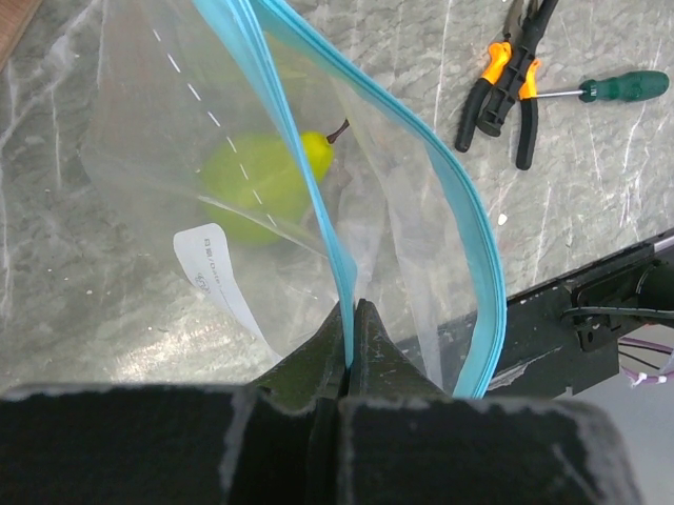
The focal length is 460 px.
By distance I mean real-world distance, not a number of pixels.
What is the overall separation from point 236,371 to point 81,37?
0.241 m

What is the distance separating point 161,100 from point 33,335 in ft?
0.566

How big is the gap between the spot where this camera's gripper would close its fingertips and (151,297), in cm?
21.9

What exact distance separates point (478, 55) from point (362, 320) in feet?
1.053

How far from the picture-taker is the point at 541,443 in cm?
3.0

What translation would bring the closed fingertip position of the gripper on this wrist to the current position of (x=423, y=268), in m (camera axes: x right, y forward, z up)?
(0.068, 0.240, 0.004)

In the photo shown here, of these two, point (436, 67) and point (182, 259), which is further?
point (436, 67)

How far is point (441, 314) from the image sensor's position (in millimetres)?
394

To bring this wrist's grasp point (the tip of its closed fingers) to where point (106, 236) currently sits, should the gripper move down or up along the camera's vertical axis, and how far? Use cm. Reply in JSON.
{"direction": "up", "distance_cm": 2.9}

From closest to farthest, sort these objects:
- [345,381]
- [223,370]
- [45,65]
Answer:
[345,381], [45,65], [223,370]

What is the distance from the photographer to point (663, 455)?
509 mm

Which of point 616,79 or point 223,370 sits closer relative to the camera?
point 223,370

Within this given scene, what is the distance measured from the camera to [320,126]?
34.6 cm

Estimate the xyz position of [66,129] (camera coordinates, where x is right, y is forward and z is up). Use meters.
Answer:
(-0.165, 0.294, 0.075)

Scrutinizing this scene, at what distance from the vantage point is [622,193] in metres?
0.429

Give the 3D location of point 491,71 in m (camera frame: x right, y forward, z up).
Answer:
(0.123, 0.352, 0.145)

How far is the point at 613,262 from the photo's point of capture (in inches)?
17.13

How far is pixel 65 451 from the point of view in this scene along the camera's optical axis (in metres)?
0.033

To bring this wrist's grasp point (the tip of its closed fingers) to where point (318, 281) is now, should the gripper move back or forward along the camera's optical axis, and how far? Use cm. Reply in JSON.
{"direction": "forward", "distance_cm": 20.4}

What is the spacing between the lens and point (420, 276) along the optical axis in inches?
15.28

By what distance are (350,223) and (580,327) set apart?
0.846 ft

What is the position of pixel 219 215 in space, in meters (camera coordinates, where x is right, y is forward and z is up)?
(-0.080, 0.324, 0.026)

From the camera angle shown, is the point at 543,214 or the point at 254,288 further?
the point at 543,214

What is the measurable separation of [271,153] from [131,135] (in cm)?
9.0

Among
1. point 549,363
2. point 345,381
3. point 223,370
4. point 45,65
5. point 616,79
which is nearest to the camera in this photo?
point 345,381

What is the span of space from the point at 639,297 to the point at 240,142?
1.335 feet

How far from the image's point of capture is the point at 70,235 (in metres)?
0.303
